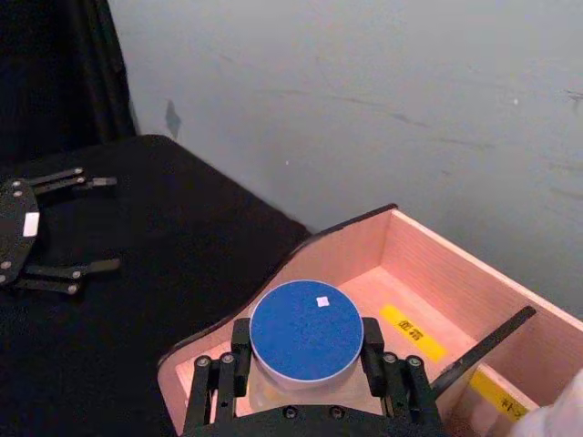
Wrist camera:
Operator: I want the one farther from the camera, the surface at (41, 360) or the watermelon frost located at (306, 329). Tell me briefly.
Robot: The surface at (41, 360), by depth.
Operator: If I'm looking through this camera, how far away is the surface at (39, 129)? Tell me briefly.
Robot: Looks like 77.5 centimeters.
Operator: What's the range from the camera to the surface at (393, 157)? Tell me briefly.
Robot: Estimated at 33.1 centimeters.
